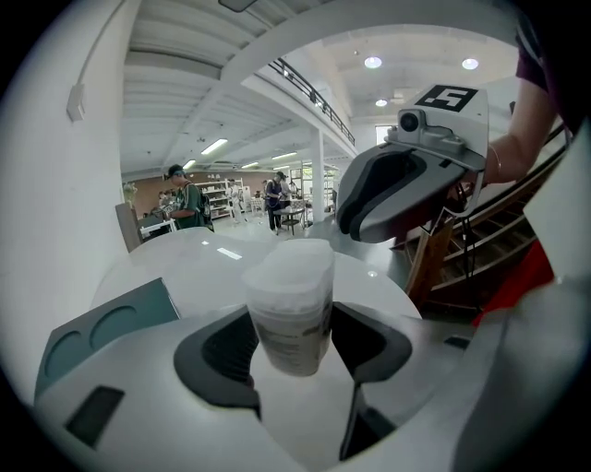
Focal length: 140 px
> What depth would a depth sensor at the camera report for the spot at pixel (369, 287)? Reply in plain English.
I'd estimate 24.9 cm.
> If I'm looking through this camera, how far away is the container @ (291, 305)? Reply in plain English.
About 7.5 cm from the camera.
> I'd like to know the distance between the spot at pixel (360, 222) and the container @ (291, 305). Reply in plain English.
Approximately 6.3 cm.
